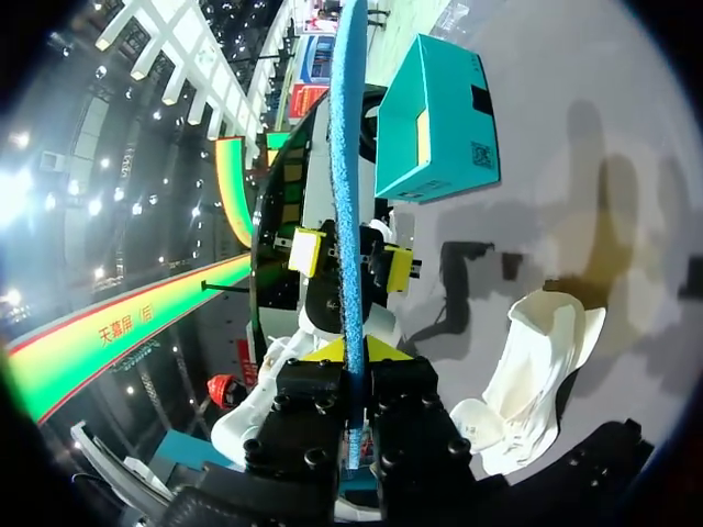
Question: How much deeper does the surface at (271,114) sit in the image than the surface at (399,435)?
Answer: 20.3 feet.

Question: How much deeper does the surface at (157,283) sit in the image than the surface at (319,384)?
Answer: 13.7 feet.

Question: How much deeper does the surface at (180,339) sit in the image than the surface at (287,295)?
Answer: 6.7 feet.

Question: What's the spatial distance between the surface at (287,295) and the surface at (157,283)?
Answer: 14.7 feet.

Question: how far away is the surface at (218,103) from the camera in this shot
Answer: 17.0 feet.

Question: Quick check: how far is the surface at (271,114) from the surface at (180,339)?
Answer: 24.1 feet.

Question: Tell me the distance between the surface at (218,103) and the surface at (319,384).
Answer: 26.7 feet.

